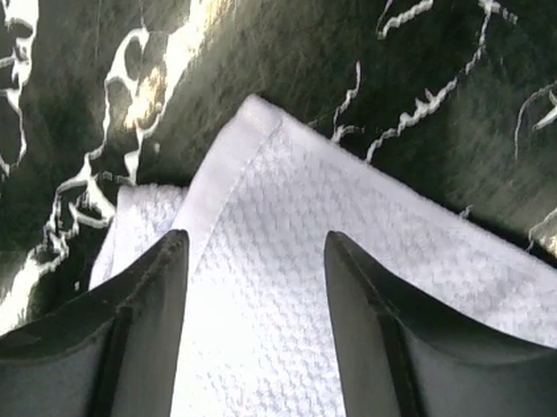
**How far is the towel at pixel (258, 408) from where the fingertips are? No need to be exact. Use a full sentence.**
The separation between the fingertips and the towel at pixel (258, 408) measures 8 cm.

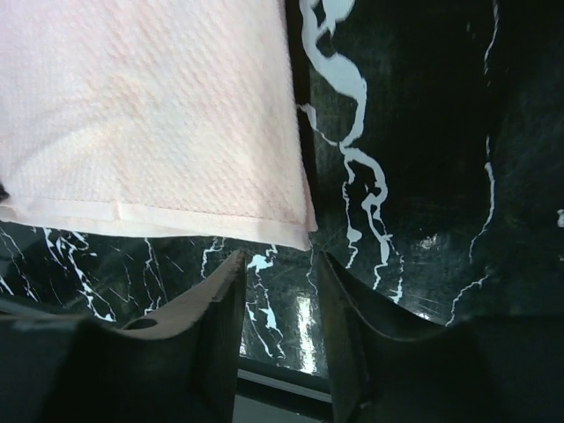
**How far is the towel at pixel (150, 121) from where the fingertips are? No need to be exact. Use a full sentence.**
The separation between the fingertips and the towel at pixel (150, 121) measures 10 cm.

